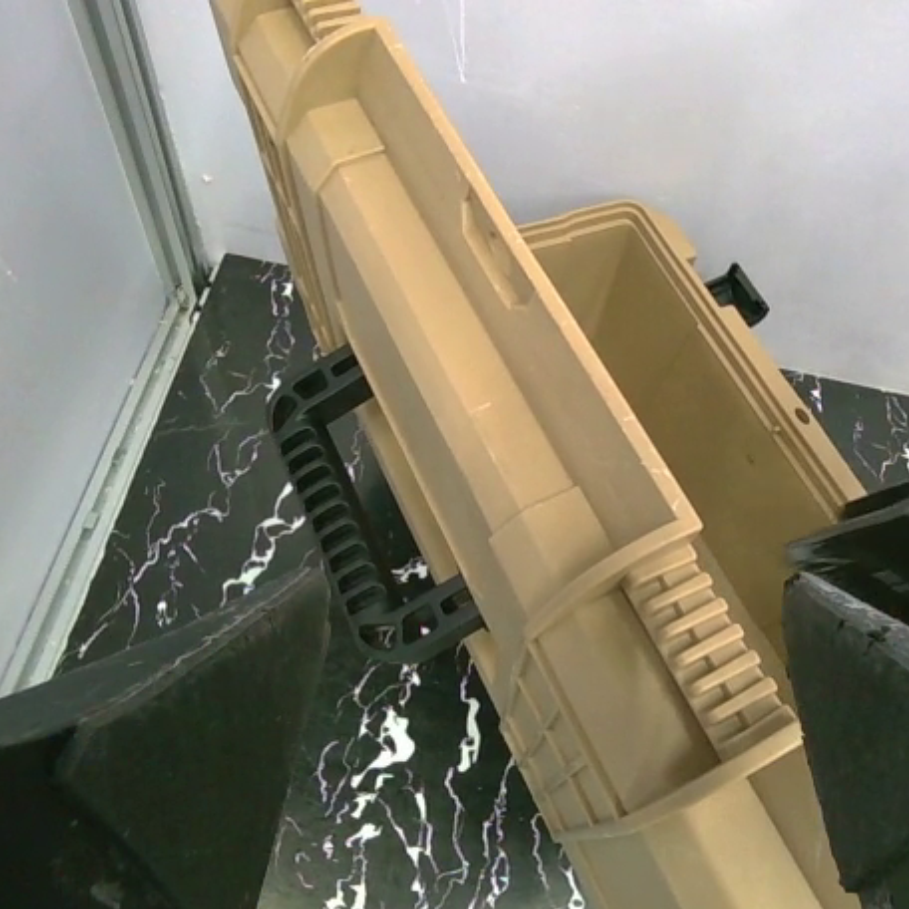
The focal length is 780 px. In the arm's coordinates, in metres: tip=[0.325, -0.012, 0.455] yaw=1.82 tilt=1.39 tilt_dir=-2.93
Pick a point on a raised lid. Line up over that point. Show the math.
Raised lid: pixel (579, 599)
Spot straight below the gripper: (419, 833)
Error right in the picture ≈ 0.017 m
Error up in the picture ≈ 0.017 m
Picture right, in the arm's axes = (cos(yaw), sin(yaw)) = (cos(1.82), sin(1.82)) = (-0.247, 0.969)
Picture up, in the arm's axes = (-sin(yaw), cos(yaw)) = (-0.969, -0.247)
Move = error right × picture right + error up × picture up = 0.017 × (-0.247, 0.969) + 0.017 × (-0.969, -0.247) = (-0.021, 0.012) m
Goal = tip + move = (0.325, -0.012) + (-0.021, 0.012) = (0.304, 0.000) m
Length of the move = √((-0.021)² + 0.012²) = 0.024 m
Already lined up (within 0.02 m)? 0.024 ≥ 0.02, so no
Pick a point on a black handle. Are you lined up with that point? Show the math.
Black handle: pixel (349, 519)
Spot straight below the gripper: (419, 833)
Error right in the picture ≈ -0.054 m
Error up in the picture ≈ 0.098 m
Picture right, in the arm's axes = (cos(yaw), sin(yaw)) = (cos(1.82), sin(1.82)) = (-0.247, 0.969)
Picture up, in the arm's axes = (-sin(yaw), cos(yaw)) = (-0.969, -0.247)
Move = error right × picture right + error up × picture up = -0.054 × (-0.247, 0.969) + 0.098 × (-0.969, -0.247) = (-0.082, -0.077) m
Goal = tip + move = (0.325, -0.012) + (-0.082, -0.077) = (0.243, -0.089) m
Length of the move = √((-0.082)² + (-0.077)²) = 0.112 m
Lined up (within 0.02 m)? 0.112 ≥ 0.02, so no
